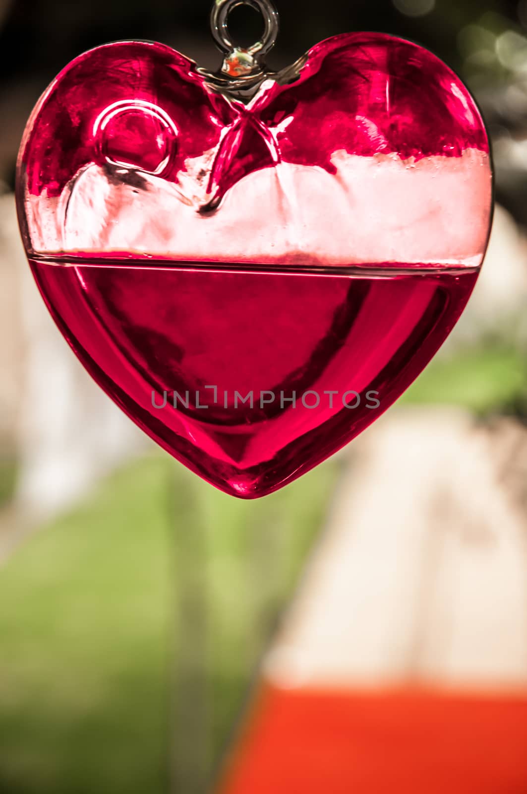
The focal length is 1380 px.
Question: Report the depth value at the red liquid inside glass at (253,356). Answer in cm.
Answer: about 26.3 centimeters

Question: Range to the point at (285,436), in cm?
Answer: about 27.7 centimeters

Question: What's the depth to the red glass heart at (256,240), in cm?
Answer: about 25.9 centimeters

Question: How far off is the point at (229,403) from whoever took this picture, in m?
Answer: about 0.269 meters

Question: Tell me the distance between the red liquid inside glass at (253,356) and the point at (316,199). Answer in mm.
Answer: about 32 millimeters

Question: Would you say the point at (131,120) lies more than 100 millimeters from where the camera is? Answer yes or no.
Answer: yes

